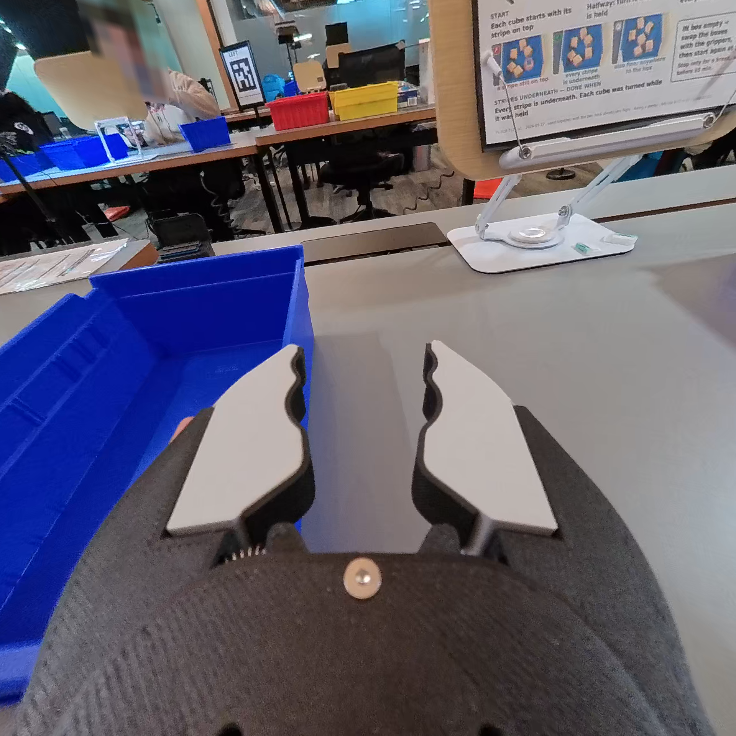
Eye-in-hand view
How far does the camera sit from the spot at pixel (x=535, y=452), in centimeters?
about 7.7 centimeters
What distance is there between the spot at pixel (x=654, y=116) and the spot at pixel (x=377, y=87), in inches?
about 58.0 inches
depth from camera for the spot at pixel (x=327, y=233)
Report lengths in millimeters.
about 606 millimeters
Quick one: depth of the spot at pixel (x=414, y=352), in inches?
about 12.7 inches
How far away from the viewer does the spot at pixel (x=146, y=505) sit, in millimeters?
about 65 millimeters
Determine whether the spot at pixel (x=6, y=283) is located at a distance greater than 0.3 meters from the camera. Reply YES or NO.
YES
